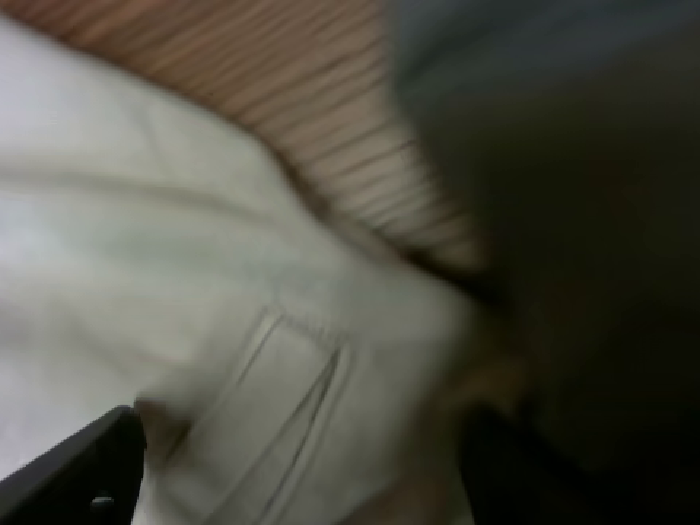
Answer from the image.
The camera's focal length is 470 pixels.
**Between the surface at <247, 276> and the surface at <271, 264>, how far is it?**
7 mm

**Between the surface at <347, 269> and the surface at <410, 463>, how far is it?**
45 mm

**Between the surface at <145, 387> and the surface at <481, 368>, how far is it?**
82 mm

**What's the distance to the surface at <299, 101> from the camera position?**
109 mm

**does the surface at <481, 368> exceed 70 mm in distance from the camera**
Yes

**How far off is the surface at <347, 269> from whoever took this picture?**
105 mm

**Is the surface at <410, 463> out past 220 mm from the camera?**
No

